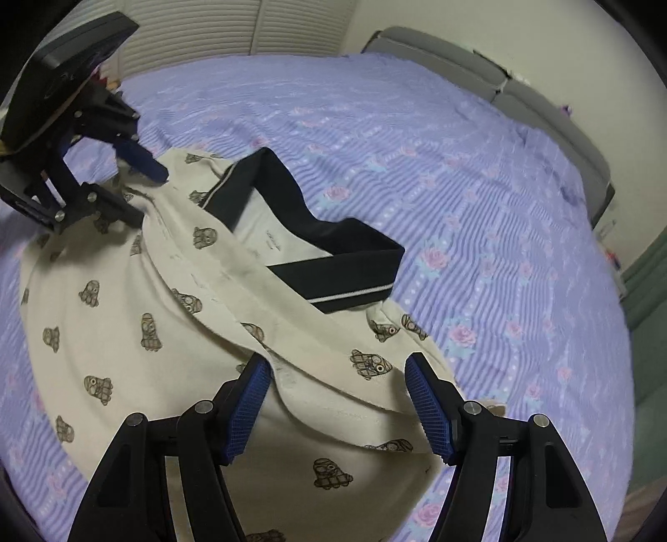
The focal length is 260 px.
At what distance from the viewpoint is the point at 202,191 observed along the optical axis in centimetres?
17.5

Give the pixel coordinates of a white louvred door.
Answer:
[208, 29]

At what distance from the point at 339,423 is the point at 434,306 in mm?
108

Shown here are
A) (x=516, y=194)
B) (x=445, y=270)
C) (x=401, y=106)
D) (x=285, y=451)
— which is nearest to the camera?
(x=285, y=451)

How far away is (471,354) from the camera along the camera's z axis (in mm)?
161

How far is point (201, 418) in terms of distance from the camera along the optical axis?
0.211 feet

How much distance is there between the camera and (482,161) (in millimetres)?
385

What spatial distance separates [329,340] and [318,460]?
0.063 m

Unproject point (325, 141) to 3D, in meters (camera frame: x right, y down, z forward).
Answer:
(-0.013, -0.160, 0.252)

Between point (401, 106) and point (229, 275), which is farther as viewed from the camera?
point (401, 106)

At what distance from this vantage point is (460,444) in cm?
6.0

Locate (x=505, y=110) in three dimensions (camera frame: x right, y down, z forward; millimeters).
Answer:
(916, -958, 927)

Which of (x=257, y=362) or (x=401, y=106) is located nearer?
(x=257, y=362)

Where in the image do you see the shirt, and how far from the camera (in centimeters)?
(124, 333), 10.9 centimeters

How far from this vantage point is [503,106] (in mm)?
924

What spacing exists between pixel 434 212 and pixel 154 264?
24.2cm

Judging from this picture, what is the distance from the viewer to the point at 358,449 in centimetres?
10.8

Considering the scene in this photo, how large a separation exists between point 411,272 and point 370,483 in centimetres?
14.5

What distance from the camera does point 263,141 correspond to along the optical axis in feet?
0.746

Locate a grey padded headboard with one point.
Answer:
(520, 96)
